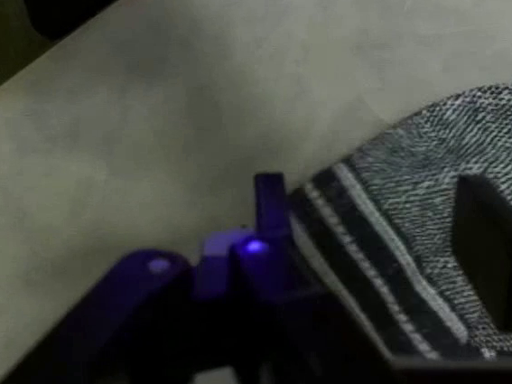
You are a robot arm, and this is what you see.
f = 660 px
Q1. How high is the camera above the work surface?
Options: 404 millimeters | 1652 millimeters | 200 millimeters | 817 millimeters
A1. 404 millimeters

